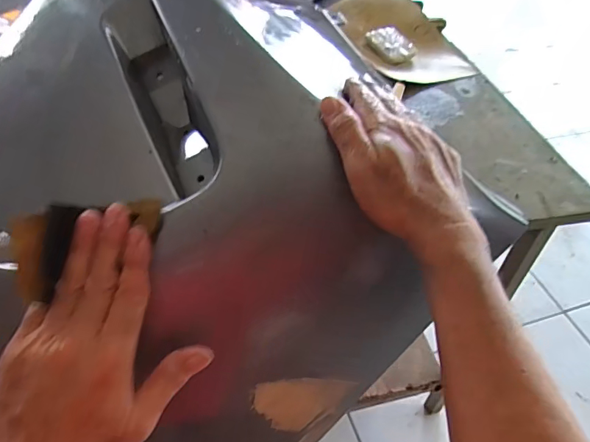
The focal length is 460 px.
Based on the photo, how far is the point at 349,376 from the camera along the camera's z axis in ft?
1.40

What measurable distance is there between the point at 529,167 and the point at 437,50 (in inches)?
10.09

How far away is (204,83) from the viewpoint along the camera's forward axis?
1.251ft

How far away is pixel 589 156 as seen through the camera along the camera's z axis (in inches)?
62.08

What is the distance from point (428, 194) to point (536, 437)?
6.15 inches

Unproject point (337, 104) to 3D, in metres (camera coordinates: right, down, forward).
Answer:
(0.032, -0.089, 0.352)

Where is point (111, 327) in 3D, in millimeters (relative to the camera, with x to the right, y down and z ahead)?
(-125, 73, 319)

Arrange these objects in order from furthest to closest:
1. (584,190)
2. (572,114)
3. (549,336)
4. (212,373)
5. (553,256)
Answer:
(572,114) → (553,256) → (549,336) → (584,190) → (212,373)

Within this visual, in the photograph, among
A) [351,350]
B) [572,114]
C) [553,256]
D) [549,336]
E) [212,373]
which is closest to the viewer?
[212,373]

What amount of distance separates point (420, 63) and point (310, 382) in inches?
18.29

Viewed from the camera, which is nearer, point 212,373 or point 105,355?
point 105,355

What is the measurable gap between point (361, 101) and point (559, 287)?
1.07 meters

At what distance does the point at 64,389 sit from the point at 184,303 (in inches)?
3.77

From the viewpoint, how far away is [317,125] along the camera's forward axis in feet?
1.16

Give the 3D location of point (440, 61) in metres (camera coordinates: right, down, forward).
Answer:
(0.206, -0.224, 0.652)

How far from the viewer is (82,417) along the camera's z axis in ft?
0.96

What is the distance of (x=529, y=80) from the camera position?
2.00 m

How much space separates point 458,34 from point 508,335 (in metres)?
2.35

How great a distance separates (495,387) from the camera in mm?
268

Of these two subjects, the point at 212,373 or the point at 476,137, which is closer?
the point at 212,373

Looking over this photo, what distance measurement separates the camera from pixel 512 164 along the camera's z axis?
503mm

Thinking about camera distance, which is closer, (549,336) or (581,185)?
(581,185)

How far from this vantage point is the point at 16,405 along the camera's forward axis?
0.30 metres
